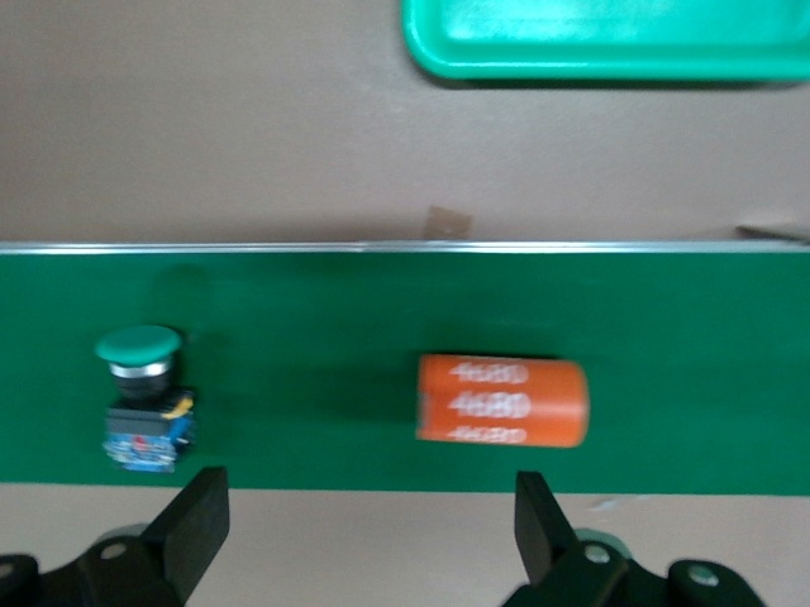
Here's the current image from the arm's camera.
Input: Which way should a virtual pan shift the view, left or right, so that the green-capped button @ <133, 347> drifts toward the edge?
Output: right
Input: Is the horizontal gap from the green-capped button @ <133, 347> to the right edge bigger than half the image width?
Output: yes
